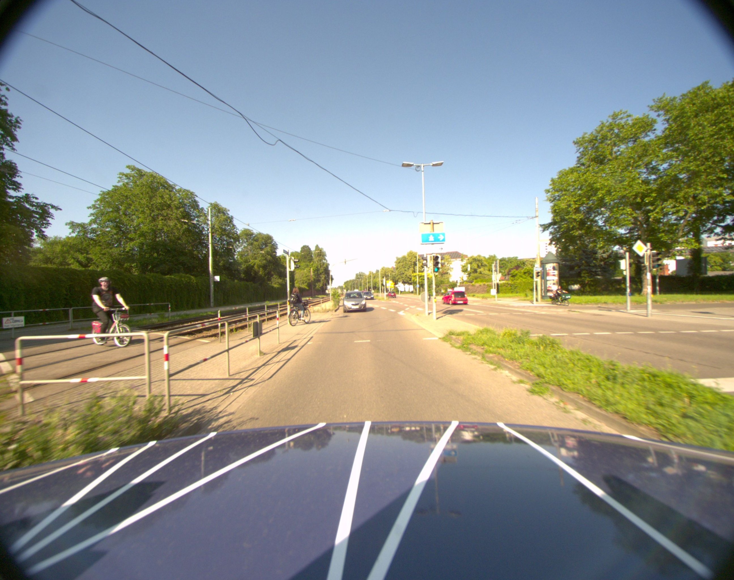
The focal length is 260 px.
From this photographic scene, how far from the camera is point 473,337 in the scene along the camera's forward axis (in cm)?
769

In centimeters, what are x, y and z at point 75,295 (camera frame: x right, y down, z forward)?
(-1639, 13, 1441)

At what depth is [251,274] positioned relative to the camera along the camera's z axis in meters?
41.3

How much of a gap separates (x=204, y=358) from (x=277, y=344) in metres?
1.98

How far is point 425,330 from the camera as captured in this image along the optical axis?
10.4 meters

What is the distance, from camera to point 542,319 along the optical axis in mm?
12827

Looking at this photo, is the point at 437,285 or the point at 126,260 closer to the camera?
the point at 126,260

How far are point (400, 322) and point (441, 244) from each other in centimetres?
429

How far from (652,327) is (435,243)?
29.3 ft

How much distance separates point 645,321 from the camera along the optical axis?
11.9 metres

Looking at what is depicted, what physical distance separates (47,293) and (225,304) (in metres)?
17.3

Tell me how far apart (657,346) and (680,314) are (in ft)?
39.6

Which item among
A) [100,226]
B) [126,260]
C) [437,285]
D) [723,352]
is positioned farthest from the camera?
[437,285]

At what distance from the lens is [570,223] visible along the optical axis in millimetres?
27762

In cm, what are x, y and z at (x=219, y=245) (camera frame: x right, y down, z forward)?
(-1671, -533, 2881)

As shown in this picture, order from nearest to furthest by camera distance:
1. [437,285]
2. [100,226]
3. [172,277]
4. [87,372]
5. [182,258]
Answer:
[87,372] < [172,277] < [182,258] < [100,226] < [437,285]

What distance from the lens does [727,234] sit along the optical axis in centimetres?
2780

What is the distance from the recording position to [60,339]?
9.84m

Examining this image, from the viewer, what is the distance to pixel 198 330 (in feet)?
41.3

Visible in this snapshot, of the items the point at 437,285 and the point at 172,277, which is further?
the point at 437,285

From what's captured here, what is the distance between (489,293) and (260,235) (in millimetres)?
45238

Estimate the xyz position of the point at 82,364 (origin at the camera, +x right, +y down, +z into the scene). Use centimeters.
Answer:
(-671, 168, 605)

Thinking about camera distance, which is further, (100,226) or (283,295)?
(283,295)
